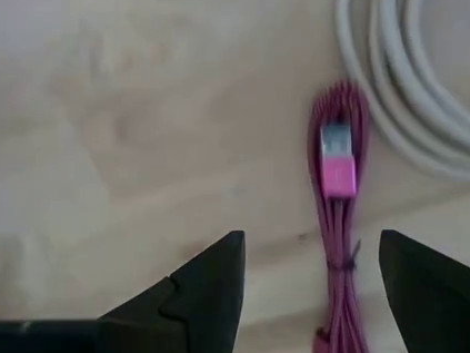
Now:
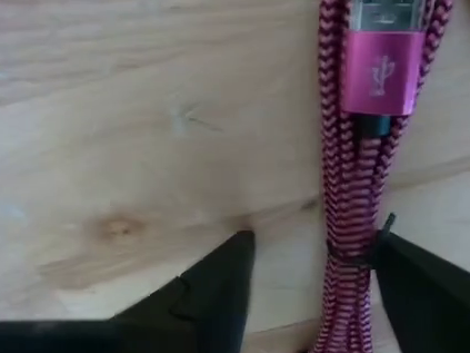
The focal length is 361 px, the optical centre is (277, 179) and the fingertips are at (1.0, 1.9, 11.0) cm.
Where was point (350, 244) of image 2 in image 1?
[336, 259]
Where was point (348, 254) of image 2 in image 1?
[336, 265]
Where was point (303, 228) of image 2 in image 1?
[305, 249]
